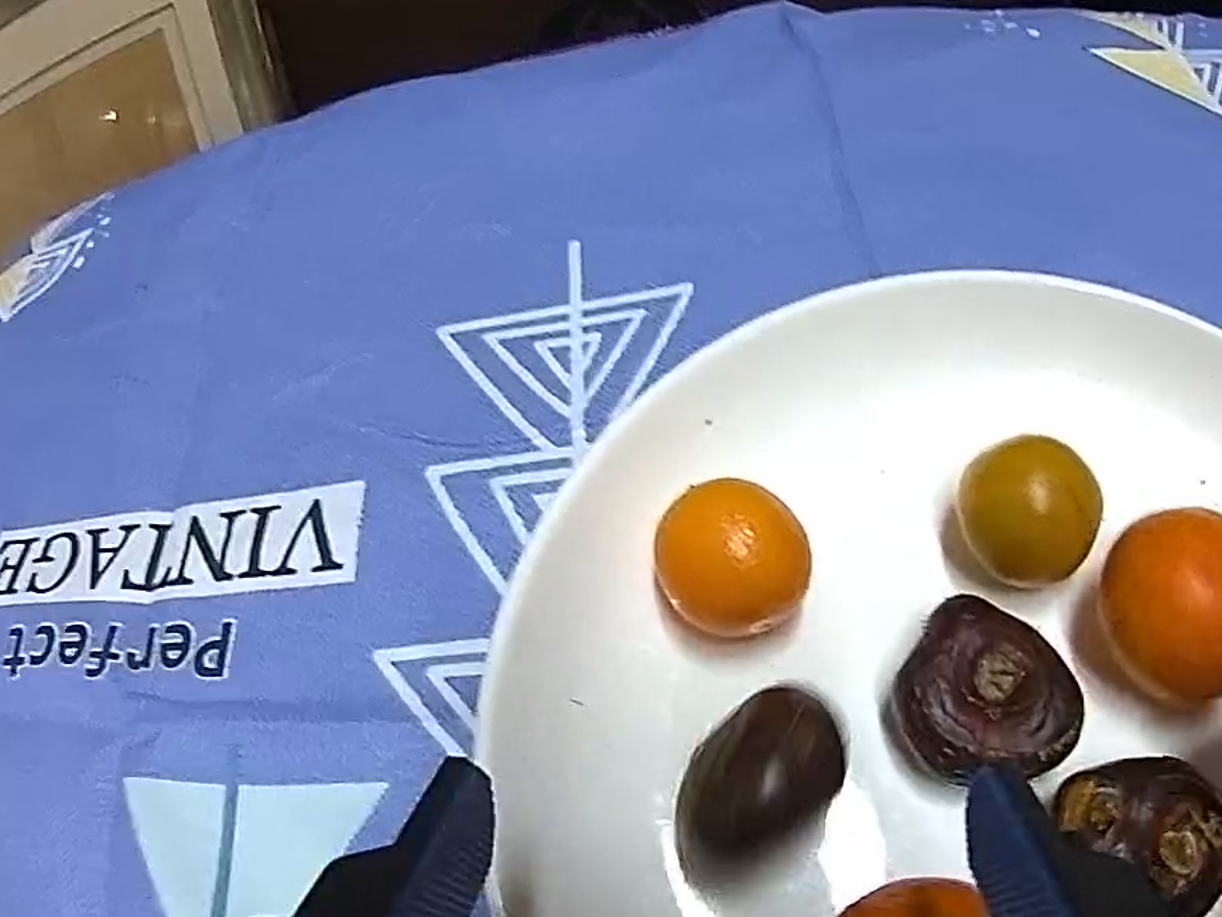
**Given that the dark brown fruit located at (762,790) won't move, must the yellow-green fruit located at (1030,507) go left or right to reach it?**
Left.

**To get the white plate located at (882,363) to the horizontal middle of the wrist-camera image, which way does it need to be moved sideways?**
Left.

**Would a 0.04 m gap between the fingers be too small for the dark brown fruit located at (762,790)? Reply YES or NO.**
NO.

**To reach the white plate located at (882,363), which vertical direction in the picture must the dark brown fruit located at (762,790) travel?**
Up.

